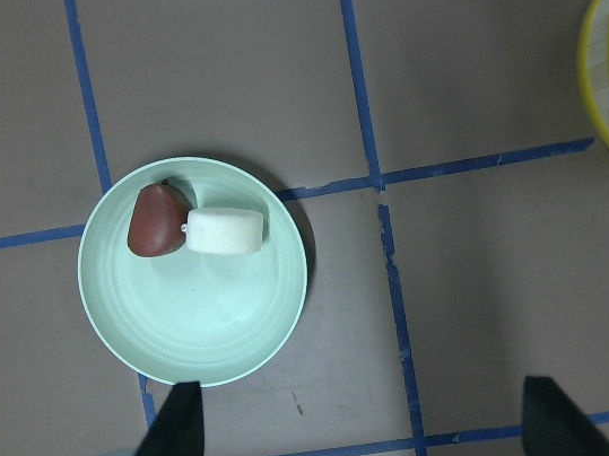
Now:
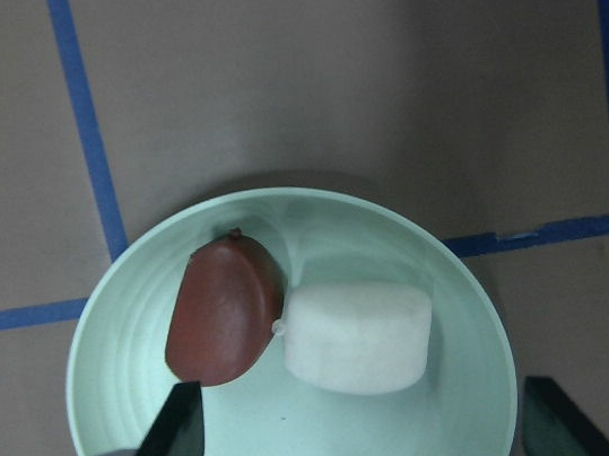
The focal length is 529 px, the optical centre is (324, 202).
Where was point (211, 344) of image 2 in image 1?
[150, 235]
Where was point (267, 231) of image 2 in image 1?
[184, 185]
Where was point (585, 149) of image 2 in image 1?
[347, 142]
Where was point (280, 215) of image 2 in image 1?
[191, 175]
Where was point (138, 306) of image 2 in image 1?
[116, 222]
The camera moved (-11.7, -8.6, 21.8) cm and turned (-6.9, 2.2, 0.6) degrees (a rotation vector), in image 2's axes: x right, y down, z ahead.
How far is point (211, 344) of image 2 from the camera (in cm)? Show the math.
In image 1: (150, 235)
Lens distortion: small
Corrected for the turn = (150, 235) rotated by (6.9, -2.2, -0.6) degrees = (127, 173)
Shift in y = 173 - 344 = -171 px
Pixels from centre = 173 - 202 = -29 px
Depth = (focal length * move down - pixels from centre * move ahead) / shift = (529 * (-8.6) - (-29) * 21.8) / (-171) = (-4549.4 - (-632.2)) / (-171) = -3917.2 / (-171) = 22.9 cm
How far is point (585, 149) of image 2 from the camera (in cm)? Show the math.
In image 1: (347, 142)
Lens distortion: small
Corrected for the turn = (347, 142) rotated by (6.9, -2.2, -0.6) degrees = (326, 76)
Shift in x = 326 - 585 = -259 px
Pixels from centre = 326 - 324 = 2 px
Depth = (focal length * move right - pixels from centre * move ahead) / shift = (529 * (-11.7) - 2 * 21.8) / (-259) = (-6189.3 - 43.6) / (-259) = -6232.9 / (-259) = 24.1 cm
